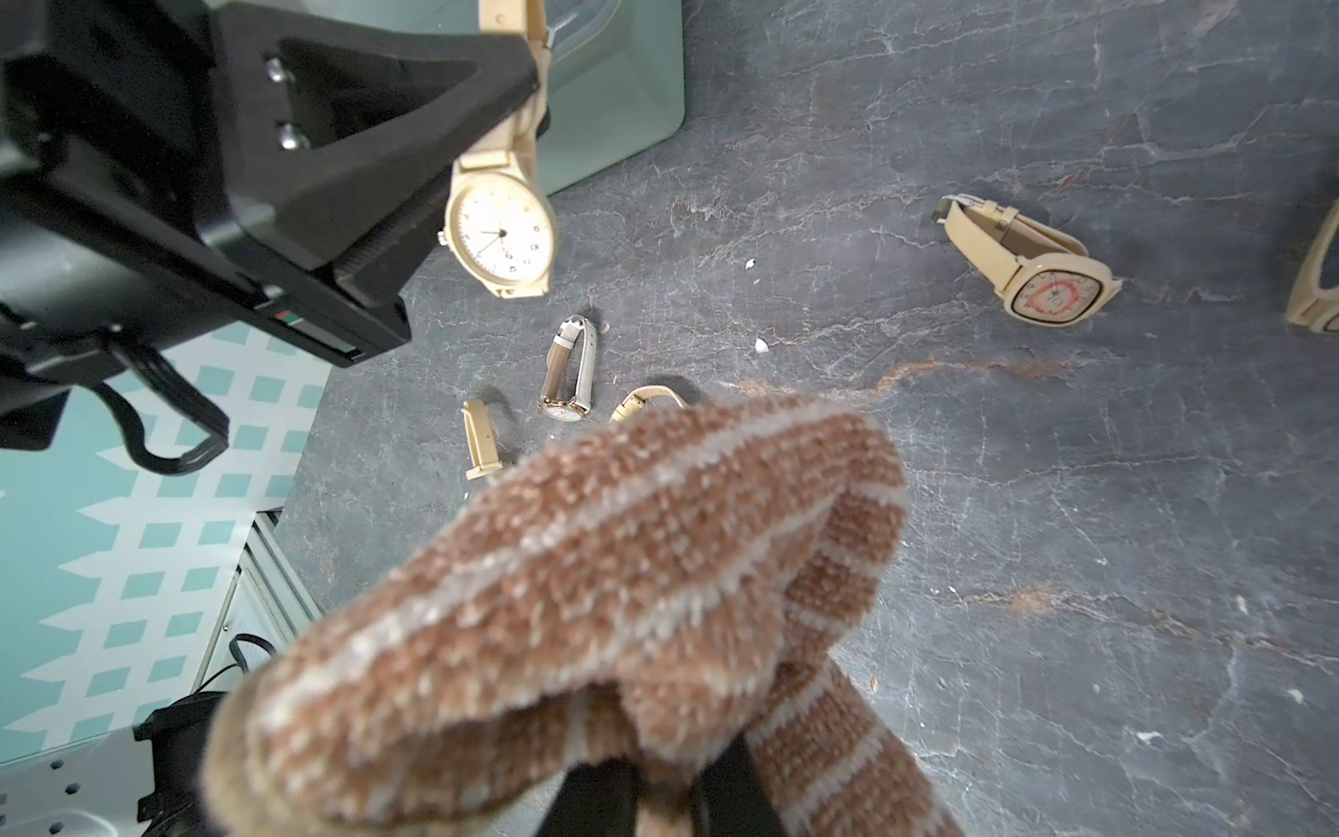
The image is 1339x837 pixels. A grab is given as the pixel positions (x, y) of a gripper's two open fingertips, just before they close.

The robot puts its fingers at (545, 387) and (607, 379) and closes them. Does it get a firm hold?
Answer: Yes

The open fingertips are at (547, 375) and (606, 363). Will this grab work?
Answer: Yes

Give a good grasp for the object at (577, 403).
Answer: [[541, 379], [613, 362]]

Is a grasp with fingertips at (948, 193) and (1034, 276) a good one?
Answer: No

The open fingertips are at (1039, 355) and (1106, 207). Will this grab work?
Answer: Yes

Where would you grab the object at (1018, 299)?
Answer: [[960, 315], [1084, 204]]

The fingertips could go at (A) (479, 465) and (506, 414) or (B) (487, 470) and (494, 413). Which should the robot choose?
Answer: A

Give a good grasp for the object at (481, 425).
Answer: [[478, 398], [507, 488]]

